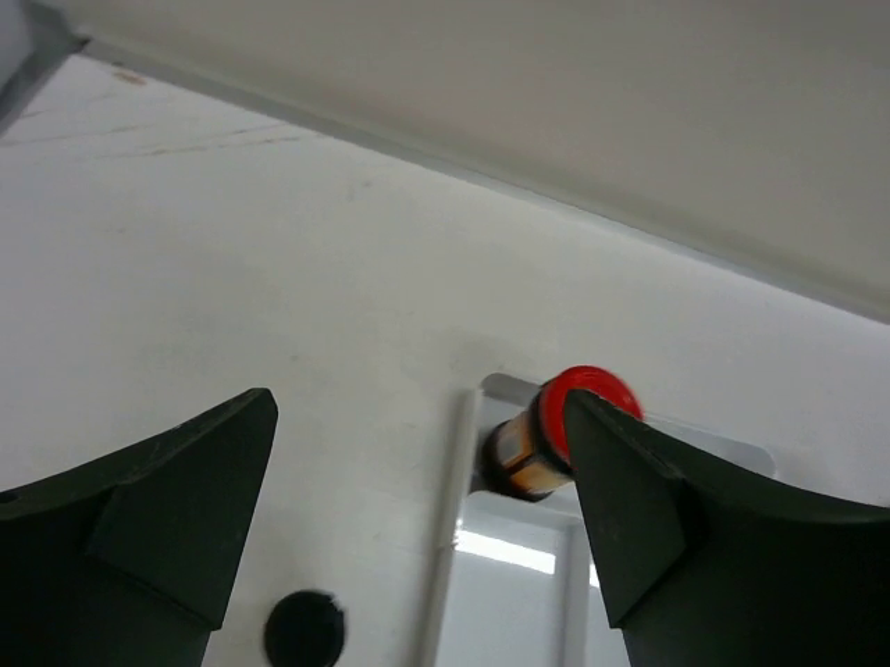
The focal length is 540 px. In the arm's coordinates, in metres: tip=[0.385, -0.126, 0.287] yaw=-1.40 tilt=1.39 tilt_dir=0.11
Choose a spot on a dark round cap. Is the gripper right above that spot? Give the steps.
Dark round cap: pixel (303, 635)
Going straight down, the gripper lands at: (321, 543)
Error right in the image ~ -0.013 m
Error up in the image ~ -0.058 m
Image right, in the arm's axes = (cos(yaw), sin(yaw)) = (cos(-1.40), sin(-1.40)) = (0.170, -0.985)
Image up, in the arm's axes = (-sin(yaw), cos(yaw)) = (0.985, 0.170)
Move = error right * image right + error up * image up = -0.013 * (0.170, -0.985) + (-0.058) * (0.985, 0.170) = (-0.059, 0.003) m
New position = tip + move = (0.385, -0.126) + (-0.059, 0.003) = (0.326, -0.123) m
Distance to move = sqrt((-0.059)**2 + 0.003**2) = 0.059 m
Lined up (within 0.02 m)? 0.059 >= 0.02, so no
